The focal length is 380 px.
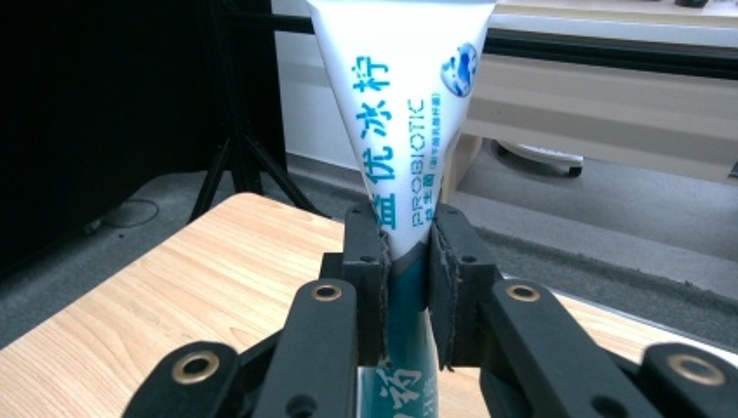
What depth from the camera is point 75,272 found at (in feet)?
4.13

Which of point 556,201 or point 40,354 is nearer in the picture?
point 40,354

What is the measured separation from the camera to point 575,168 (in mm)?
1707

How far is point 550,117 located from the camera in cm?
118.3

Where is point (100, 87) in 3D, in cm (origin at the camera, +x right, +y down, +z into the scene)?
(-82.4, -37.1, 115.2)

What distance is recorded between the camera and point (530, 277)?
1.21 meters

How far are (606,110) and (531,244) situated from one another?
1.614 feet

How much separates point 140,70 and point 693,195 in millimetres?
2179

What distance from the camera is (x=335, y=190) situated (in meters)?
1.69

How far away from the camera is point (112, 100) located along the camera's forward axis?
1201 millimetres

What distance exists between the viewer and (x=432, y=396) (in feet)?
0.36

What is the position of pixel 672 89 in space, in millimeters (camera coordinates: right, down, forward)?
(818, -320, 1008)

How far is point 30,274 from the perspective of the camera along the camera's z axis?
124.9 cm

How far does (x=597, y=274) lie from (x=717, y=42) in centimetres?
69.4

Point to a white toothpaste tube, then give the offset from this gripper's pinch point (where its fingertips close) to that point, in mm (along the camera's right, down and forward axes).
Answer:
[401,114], offset (-2, -27, -32)

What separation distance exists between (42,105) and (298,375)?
1.38 meters

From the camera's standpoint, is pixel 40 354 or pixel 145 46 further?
pixel 145 46

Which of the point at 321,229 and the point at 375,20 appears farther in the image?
the point at 321,229
